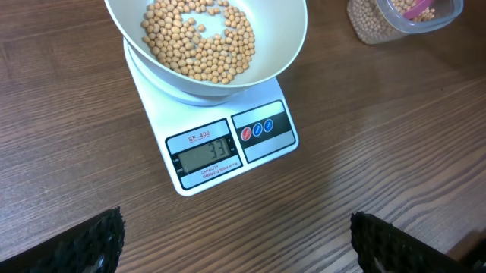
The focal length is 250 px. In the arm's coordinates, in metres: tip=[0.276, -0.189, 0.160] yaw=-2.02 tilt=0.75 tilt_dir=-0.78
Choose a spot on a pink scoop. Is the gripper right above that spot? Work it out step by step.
Pink scoop: pixel (414, 12)
Going straight down, the gripper lands at: (194, 206)
Error right in the picture: about 0.268 m
Error up in the picture: about 0.256 m
Picture right, in the arm's axes = (cos(yaw), sin(yaw)) = (cos(-2.02), sin(-2.02)) = (-0.434, -0.901)
Picture up, in the arm's axes = (-sin(yaw), cos(yaw)) = (0.901, -0.434)
Move = error right * picture right + error up * picture up = 0.268 * (-0.434, -0.901) + 0.256 * (0.901, -0.434) = (0.114, -0.353) m
New position = tip + move = (0.276, -0.189) + (0.114, -0.353) = (0.390, -0.542) m
Length of the move = sqrt(0.114^2 + (-0.353)^2) = 0.371 m
Lined up (within 0.02 m)? 0.371 >= 0.02, so no
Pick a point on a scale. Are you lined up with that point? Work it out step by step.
Scale: pixel (223, 133)
Going straight down, the gripper lands at: (194, 206)
Error right in the picture: about 0.023 m
Error up in the picture: about 0.076 m
Picture right, in the arm's axes = (cos(yaw), sin(yaw)) = (cos(-2.02), sin(-2.02)) = (-0.434, -0.901)
Picture up, in the arm's axes = (-sin(yaw), cos(yaw)) = (0.901, -0.434)
Move = error right * picture right + error up * picture up = 0.023 * (-0.434, -0.901) + 0.076 * (0.901, -0.434) = (0.058, -0.054) m
New position = tip + move = (0.276, -0.189) + (0.058, -0.054) = (0.334, -0.243) m
Length of the move = sqrt(0.058^2 + (-0.054)^2) = 0.079 m
Lined up (within 0.02 m)? 0.079 >= 0.02, so no
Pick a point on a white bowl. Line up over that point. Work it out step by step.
White bowl: pixel (277, 16)
Going straight down, the gripper lands at: (194, 206)
Error right in the picture: about 0.064 m
Error up in the picture: about 0.191 m
Picture right, in the arm's axes = (cos(yaw), sin(yaw)) = (cos(-2.02), sin(-2.02)) = (-0.434, -0.901)
Picture up, in the arm's axes = (-sin(yaw), cos(yaw)) = (0.901, -0.434)
Move = error right * picture right + error up * picture up = 0.064 * (-0.434, -0.901) + 0.191 * (0.901, -0.434) = (0.144, -0.141) m
New position = tip + move = (0.276, -0.189) + (0.144, -0.141) = (0.420, -0.330) m
Length of the move = sqrt(0.144^2 + (-0.141)^2) = 0.202 m
Already lined up (within 0.02 m)? 0.202 >= 0.02, so no
